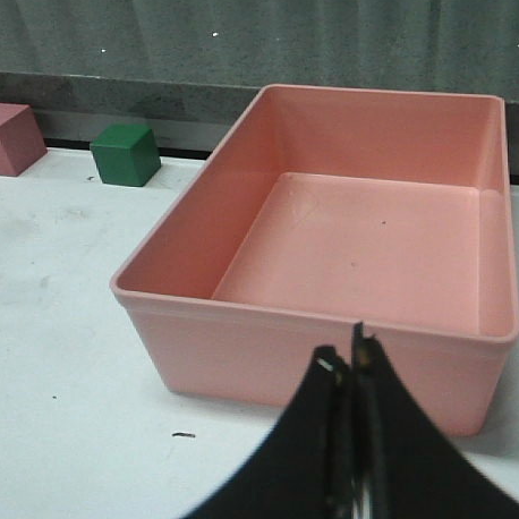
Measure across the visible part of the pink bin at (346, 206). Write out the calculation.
True size ≈ 23.9 cm
Edges: (138, 247), (514, 267)
Apparent size = √((514 - 138)² + (267 - 247)²) = 377 px
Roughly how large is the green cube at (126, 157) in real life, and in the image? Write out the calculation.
True size ≈ 7.4 cm
Edges: (116, 123), (134, 185)
Apparent size = √((134 - 116)² + (185 - 123)²) = 65 px
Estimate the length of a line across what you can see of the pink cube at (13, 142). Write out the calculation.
True size ≈ 8.2 cm
Edges: (13, 104), (13, 176)
Apparent size = 176 - 104 = 72 px
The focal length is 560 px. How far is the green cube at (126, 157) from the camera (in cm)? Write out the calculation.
Distance from the camera = focal length × true size / apparent size = 560 × 7.4 / 65 = 63.8 cm
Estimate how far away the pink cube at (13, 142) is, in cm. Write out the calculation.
Distance from the camera = focal length × true size / apparent size = 560 × 8.2 / 72 = 63.8 cm
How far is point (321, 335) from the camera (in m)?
0.32
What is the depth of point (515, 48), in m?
0.66
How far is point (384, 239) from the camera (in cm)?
52.7
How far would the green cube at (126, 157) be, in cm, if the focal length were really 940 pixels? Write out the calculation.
Distance from the camera = focal length × true size / apparent size = 940 × 7.4 / 65 = 107.0 cm
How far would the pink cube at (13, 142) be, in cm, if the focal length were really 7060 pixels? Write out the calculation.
Distance from the camera = focal length × true size / apparent size = 7060 × 8.2 / 72 = 804.1 cm
